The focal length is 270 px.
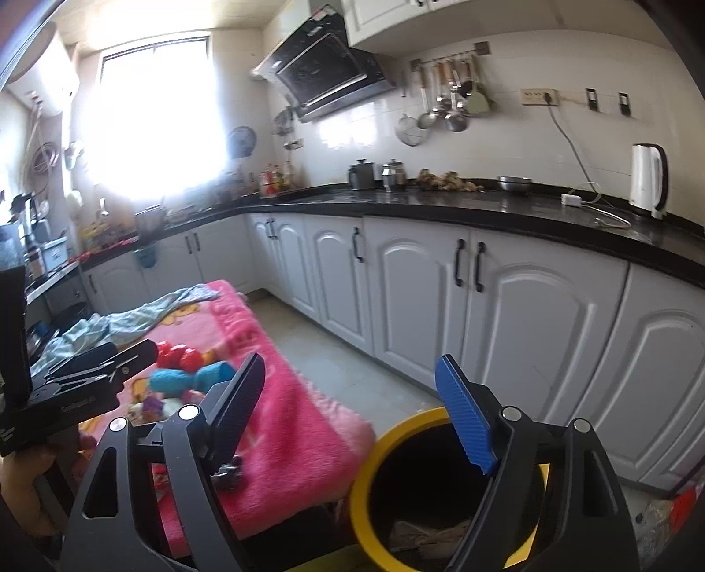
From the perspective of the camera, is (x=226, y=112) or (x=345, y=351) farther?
(x=226, y=112)

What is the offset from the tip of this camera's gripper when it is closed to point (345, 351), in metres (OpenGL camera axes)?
(-0.024, -0.280, -1.218)

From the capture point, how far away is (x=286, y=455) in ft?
0.863

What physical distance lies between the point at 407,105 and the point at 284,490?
1505mm

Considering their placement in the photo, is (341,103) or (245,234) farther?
(245,234)

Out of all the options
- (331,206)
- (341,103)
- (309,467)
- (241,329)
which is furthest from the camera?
(341,103)

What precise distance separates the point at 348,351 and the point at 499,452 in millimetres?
1307

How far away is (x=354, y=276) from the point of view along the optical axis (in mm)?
1037

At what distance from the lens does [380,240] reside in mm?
857

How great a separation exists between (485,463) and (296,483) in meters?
0.244

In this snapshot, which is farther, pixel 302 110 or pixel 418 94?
pixel 302 110

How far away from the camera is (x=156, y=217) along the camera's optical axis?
1.422 metres

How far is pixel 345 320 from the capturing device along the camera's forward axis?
1207 millimetres

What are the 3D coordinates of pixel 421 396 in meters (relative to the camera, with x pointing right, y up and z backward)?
(0.287, -0.431, -1.003)

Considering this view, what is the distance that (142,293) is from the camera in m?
1.399

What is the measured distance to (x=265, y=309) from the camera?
6.174 feet

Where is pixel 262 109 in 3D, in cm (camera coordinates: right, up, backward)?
(-84.2, 172.9, -207.4)

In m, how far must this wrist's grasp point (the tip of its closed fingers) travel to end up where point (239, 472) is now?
0.230

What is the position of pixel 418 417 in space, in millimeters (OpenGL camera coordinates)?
(98, -185, -349)

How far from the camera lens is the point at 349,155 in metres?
1.586

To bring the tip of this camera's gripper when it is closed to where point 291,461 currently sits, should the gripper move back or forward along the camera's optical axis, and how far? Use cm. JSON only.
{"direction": "forward", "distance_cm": 12.9}

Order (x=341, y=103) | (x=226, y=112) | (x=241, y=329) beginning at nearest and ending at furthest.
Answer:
(x=241, y=329)
(x=341, y=103)
(x=226, y=112)

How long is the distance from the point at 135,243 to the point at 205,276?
1.875ft

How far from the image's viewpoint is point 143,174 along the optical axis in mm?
1576

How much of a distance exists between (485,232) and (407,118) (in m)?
0.914

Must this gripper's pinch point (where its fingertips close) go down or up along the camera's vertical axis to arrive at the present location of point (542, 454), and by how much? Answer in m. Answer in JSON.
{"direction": "down", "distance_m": 0.018}

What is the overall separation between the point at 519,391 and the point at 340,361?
85.7cm
